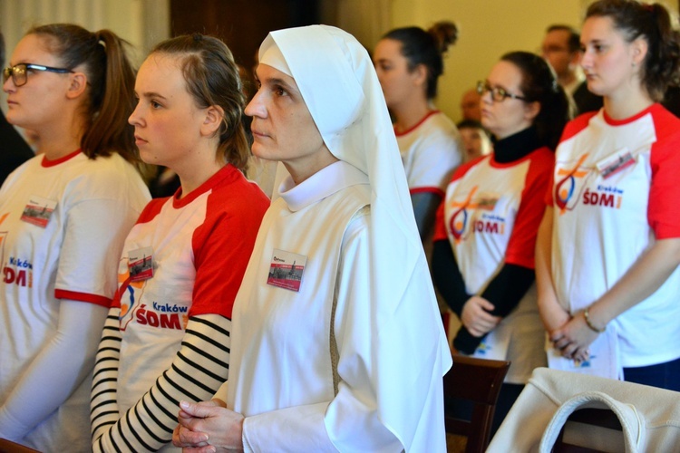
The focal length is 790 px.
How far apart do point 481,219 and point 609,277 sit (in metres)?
0.55

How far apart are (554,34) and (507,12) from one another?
1.51 metres

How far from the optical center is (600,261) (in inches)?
100

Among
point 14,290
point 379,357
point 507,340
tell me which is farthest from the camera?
point 507,340

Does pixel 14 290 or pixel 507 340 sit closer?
pixel 14 290

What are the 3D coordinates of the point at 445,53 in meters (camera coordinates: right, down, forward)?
(0.50, -0.81, 3.71)

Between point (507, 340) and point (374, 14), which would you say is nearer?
point (507, 340)

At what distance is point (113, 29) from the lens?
12.8ft

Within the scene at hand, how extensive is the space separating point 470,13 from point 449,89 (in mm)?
579

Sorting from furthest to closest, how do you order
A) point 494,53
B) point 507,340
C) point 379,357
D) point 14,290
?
point 494,53
point 507,340
point 14,290
point 379,357

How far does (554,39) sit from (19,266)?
308 cm

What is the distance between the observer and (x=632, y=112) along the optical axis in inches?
102

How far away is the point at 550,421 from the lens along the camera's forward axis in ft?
4.84

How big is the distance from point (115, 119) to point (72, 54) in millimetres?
233

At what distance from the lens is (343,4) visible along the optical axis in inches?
229

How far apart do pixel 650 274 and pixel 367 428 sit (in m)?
1.34

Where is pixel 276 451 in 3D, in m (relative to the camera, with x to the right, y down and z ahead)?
(-0.12, 0.43, 1.51)

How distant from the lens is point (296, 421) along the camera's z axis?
58.9 inches

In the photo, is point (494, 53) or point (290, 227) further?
point (494, 53)

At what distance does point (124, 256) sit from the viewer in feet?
6.62

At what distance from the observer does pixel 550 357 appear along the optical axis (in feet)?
8.70

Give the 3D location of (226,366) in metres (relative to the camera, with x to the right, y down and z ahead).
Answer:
(-0.26, 0.32, 1.79)

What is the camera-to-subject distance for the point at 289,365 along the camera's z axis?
1.56m
